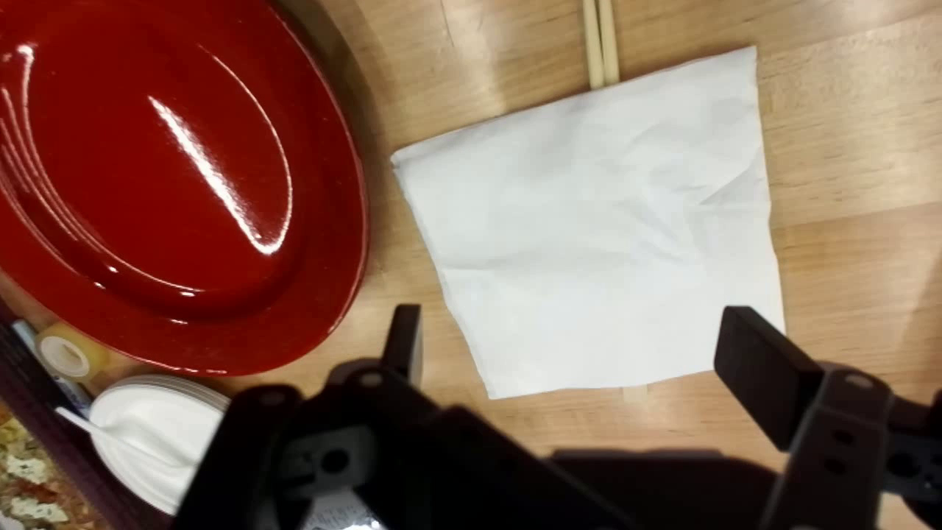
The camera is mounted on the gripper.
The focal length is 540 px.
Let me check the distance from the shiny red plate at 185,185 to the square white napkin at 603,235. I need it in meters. 0.239m
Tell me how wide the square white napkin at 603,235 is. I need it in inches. 6.6in
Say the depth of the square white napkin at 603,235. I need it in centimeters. 26.8cm
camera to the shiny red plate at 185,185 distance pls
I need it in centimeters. 31.5cm
